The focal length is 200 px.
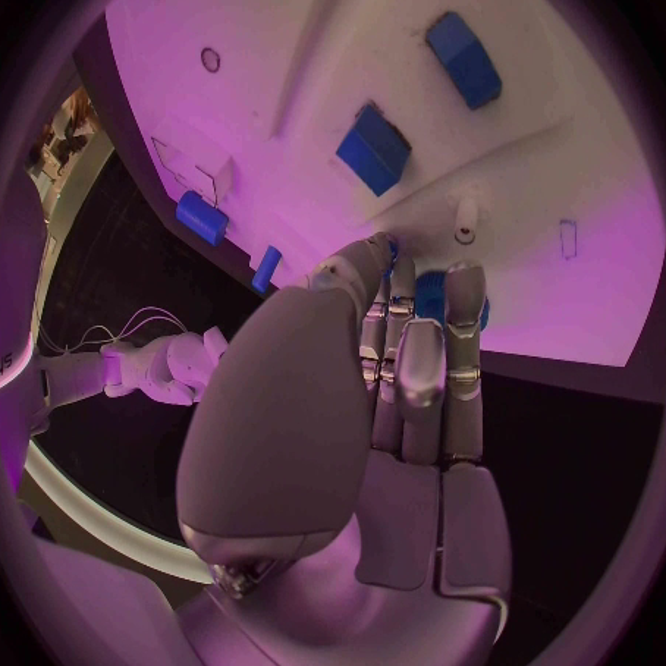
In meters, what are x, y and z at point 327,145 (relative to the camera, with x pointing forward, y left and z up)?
(0.074, 0.002, 0.067)

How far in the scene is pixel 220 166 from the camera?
0.356 ft

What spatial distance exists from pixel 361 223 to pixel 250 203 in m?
0.113

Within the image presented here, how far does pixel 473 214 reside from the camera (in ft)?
0.214

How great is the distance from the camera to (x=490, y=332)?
0.451 ft

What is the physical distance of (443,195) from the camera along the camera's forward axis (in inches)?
2.86

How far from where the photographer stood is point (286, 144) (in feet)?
0.291

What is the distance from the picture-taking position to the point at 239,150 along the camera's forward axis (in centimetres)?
10.3

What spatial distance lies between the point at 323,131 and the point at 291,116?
21 mm

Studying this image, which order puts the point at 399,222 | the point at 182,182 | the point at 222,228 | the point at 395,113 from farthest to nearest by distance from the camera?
the point at 222,228 → the point at 182,182 → the point at 399,222 → the point at 395,113

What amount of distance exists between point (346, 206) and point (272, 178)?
6.0 cm

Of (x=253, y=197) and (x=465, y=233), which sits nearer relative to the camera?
(x=465, y=233)

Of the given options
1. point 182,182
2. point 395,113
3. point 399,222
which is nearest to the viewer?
point 395,113

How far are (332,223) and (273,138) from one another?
61 mm

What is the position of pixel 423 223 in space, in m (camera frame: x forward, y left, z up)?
(0.093, -0.048, 0.046)

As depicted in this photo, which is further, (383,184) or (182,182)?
(182,182)

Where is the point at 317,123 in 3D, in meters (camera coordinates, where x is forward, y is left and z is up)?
(0.067, 0.007, 0.072)

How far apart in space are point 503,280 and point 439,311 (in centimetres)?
4.8

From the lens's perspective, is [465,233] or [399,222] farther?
[399,222]

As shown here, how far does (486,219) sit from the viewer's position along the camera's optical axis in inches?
2.69

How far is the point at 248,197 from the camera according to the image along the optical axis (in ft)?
0.488

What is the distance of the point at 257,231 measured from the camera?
0.194 meters

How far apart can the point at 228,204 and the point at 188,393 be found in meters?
0.263
